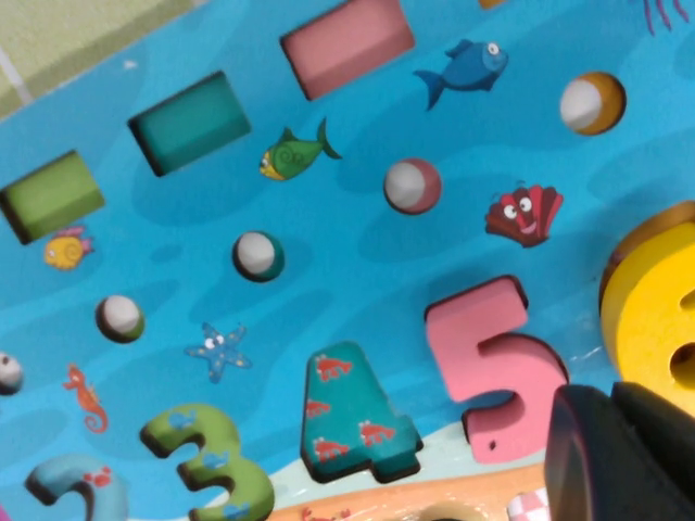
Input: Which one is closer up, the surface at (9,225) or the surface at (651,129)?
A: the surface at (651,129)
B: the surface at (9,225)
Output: A
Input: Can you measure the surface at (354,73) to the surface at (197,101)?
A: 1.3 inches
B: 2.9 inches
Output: A
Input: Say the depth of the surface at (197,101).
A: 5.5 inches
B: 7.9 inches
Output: A
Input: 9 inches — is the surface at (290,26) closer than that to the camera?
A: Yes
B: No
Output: A
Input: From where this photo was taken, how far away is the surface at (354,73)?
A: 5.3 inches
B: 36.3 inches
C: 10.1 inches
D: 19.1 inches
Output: A
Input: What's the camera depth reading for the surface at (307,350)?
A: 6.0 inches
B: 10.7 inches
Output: A
